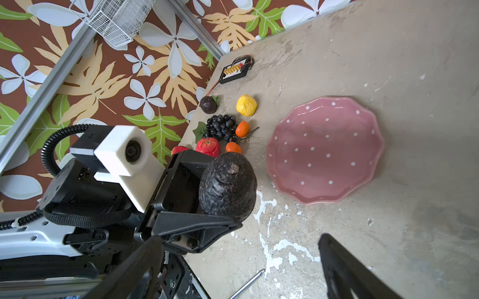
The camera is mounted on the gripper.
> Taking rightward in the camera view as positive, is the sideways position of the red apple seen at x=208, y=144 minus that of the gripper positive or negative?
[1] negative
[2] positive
[1]
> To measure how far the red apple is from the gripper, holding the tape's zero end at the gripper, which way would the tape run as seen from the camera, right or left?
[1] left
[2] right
[1]
